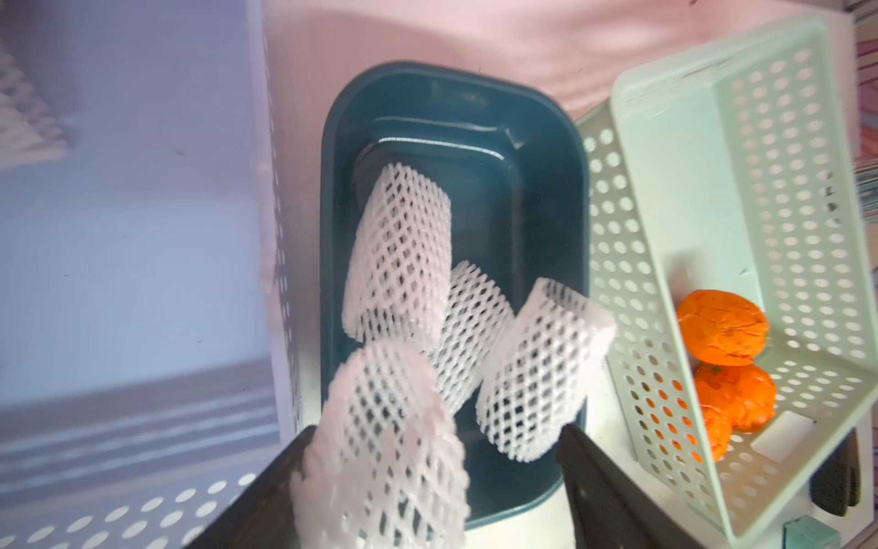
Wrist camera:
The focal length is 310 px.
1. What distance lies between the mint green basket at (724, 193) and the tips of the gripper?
418 millimeters
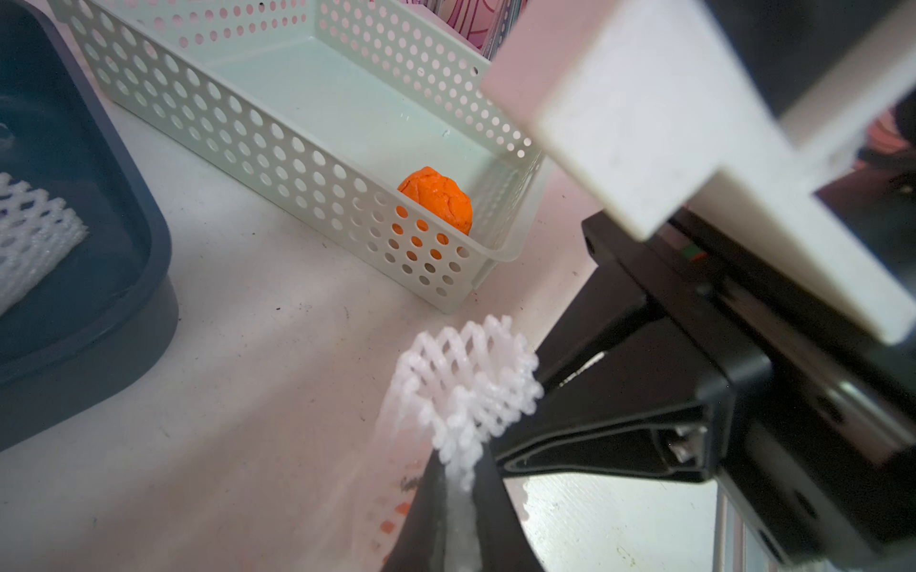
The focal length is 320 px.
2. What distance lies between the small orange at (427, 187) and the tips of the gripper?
177 millimeters
